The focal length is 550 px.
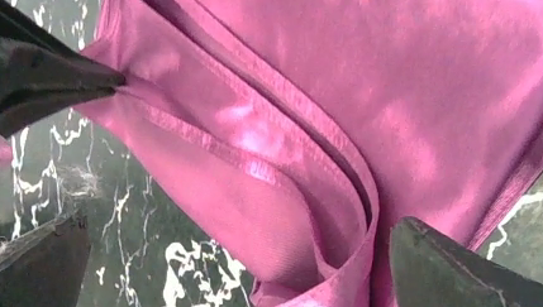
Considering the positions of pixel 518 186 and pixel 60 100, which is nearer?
pixel 518 186

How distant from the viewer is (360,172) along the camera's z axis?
22.1cm

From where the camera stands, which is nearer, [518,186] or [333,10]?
[518,186]

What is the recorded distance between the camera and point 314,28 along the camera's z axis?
8.94 inches

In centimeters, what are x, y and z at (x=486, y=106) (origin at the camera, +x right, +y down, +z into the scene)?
(7.2, -1.6, 18.6)

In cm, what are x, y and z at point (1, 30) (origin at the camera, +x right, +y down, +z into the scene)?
(-12.8, -5.8, 25.7)

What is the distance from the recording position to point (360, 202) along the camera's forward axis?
0.223m

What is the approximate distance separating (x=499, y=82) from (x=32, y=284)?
150mm

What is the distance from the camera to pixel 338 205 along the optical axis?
0.763ft

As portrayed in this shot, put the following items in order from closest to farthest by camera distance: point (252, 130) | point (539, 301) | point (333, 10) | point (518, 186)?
1. point (539, 301)
2. point (518, 186)
3. point (333, 10)
4. point (252, 130)

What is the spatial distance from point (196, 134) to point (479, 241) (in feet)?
0.466

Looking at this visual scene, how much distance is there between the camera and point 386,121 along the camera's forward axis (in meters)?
0.214

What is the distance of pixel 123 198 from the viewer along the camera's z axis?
0.354m

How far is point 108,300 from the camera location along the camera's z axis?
396mm

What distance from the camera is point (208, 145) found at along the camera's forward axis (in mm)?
272

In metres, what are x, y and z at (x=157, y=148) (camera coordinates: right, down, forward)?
(-0.062, -0.003, 0.297)

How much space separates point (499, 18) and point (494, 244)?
79mm

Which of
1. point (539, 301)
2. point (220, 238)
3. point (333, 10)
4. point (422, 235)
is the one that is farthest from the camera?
point (220, 238)

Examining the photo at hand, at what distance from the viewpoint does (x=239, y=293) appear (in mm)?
295

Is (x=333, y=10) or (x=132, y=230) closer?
(x=333, y=10)

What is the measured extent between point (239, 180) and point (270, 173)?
0.068 ft

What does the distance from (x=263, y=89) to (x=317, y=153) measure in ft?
0.130
